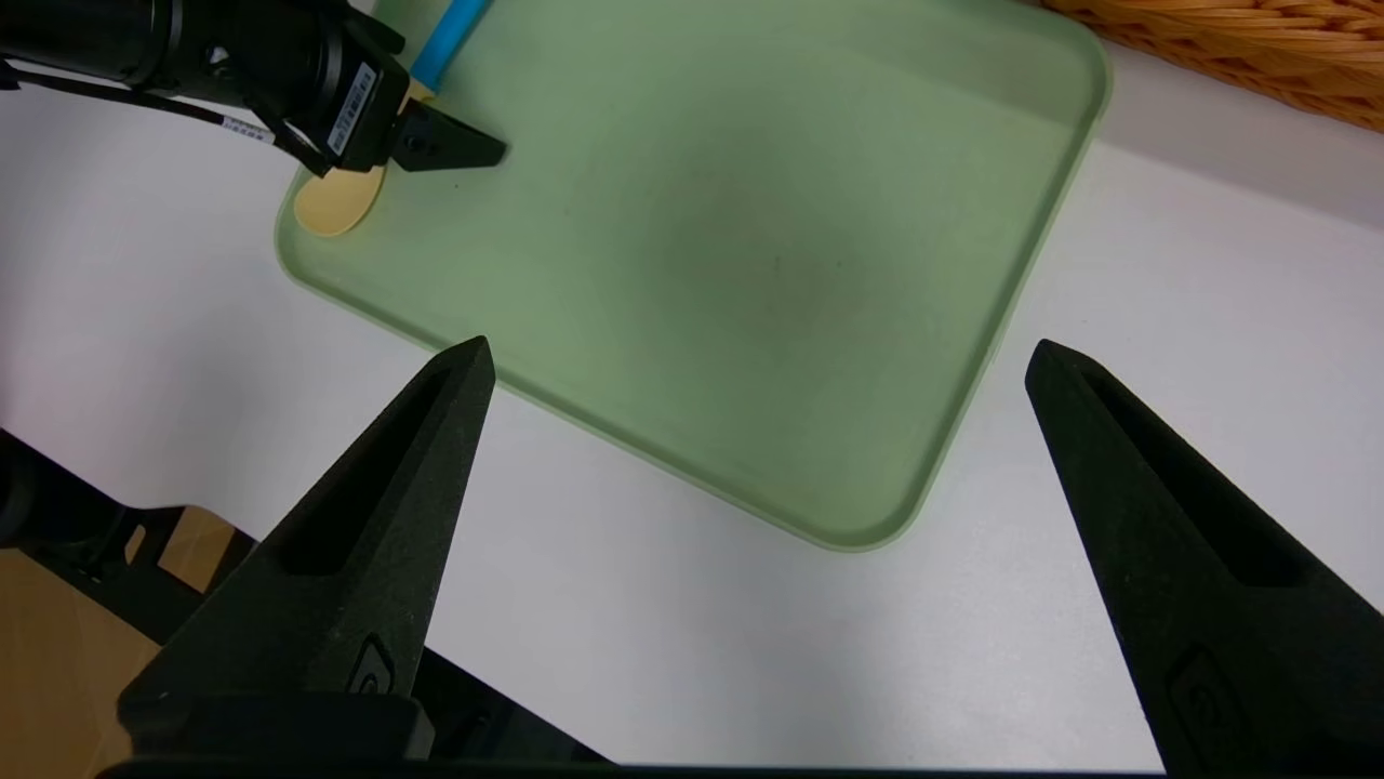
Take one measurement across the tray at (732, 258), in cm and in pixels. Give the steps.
Real size: about 32.2 cm
Edge pixels: (459, 56), (1007, 312)
Size in pixels = sqrt((1007 - 459)^2 + (312 - 56)^2) = 605 px
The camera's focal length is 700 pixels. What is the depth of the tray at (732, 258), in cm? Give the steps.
Distance from the camera = focal length * real size / size in pixels = 700 * 32.2 / 605 = 37.3 cm
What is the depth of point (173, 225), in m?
0.426
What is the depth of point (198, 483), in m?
0.406
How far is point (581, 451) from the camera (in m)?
0.359
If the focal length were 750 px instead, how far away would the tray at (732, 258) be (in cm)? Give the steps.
Distance from the camera = focal length * real size / size in pixels = 750 * 32.2 / 605 = 39.9 cm
